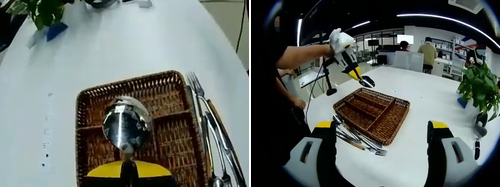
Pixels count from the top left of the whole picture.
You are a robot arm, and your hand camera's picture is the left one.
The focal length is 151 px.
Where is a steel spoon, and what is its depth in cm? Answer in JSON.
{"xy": [125, 124], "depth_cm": 13.2}
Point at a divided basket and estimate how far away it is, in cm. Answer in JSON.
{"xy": [165, 89], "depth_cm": 34.8}
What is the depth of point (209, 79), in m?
0.33
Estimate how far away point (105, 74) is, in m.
0.42
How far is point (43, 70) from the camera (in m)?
0.53
